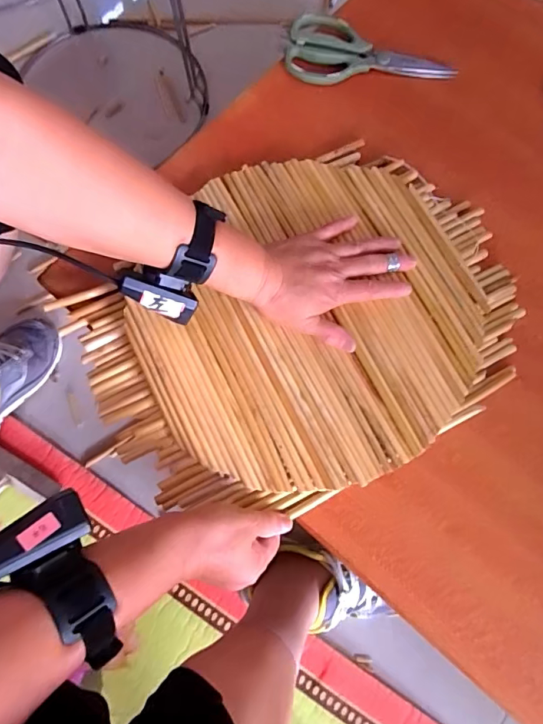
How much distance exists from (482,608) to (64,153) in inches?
19.30

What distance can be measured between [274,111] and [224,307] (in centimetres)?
28.1

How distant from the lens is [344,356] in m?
0.45

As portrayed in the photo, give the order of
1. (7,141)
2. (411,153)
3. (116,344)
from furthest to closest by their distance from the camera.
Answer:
1. (411,153)
2. (116,344)
3. (7,141)

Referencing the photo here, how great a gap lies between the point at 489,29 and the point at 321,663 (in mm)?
845

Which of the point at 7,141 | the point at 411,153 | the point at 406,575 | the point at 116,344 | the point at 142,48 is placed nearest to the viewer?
the point at 7,141

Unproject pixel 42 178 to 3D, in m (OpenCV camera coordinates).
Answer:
(-0.139, -0.112, 0.278)

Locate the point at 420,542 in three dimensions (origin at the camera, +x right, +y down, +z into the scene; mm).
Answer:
(138, 167, 427)

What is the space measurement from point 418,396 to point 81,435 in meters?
0.48

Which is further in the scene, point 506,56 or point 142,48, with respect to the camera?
point 142,48

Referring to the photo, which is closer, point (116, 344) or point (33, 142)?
point (33, 142)

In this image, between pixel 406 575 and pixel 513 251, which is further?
pixel 513 251

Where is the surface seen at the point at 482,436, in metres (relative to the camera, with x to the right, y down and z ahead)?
(0.207, 0.073, 0.452)

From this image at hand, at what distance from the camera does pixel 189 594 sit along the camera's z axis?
0.62m

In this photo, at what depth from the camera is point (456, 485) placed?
0.44 m

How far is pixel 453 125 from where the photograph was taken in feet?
1.80

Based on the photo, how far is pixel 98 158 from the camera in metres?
0.30

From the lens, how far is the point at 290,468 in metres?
0.43

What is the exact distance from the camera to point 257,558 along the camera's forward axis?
385mm

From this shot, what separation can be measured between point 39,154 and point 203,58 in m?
0.84

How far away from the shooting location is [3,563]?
0.949ft

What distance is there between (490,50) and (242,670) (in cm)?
73.6

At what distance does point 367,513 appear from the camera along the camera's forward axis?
0.43 m
